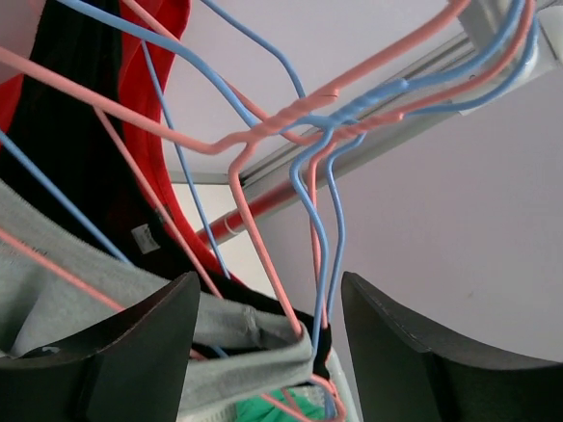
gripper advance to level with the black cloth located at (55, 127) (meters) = 0.12
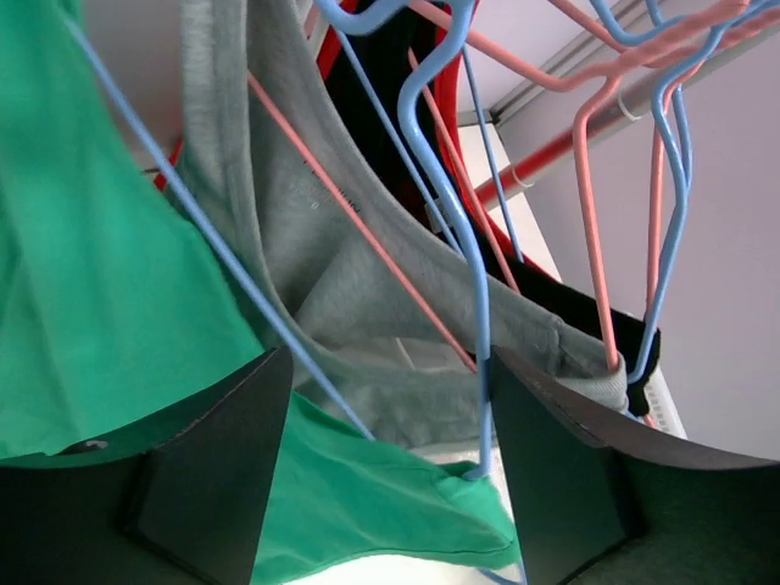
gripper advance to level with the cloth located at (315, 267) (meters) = 0.11
